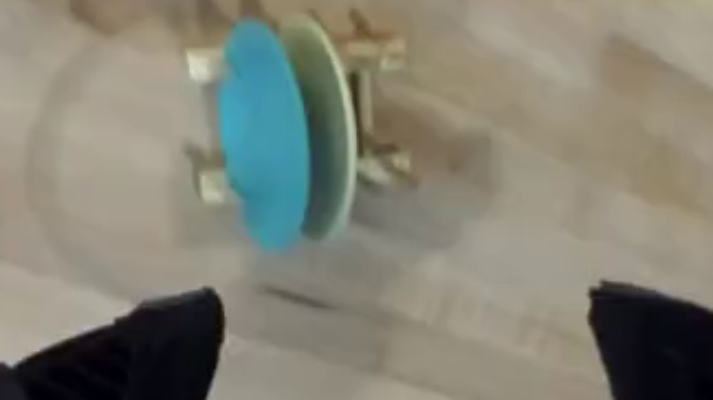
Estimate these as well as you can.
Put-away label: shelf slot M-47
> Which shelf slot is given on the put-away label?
The label gives shelf slot M-47.
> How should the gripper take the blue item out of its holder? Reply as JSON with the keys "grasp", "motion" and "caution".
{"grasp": "pinch the rim of the blue plate with one finger on each face", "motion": "lift it straight up out of the rack before moving sideways", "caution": "avoid knocking the plate next to it or tipping the rack"}
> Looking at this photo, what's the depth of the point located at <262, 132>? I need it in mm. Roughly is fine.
414 mm
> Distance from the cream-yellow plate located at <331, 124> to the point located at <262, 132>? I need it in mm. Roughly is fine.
49 mm
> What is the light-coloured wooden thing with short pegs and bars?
It looks like a small wooden rack for holding dishes upright.
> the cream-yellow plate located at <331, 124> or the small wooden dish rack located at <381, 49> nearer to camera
the cream-yellow plate
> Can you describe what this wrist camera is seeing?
Two plates, one blue and one pale cream-yellow, stand upright side by side in a small wooden rack on a light wood-look surface. The dark tips of a gripper show at the bottom left and bottom right. The picture is somewhat blurry.
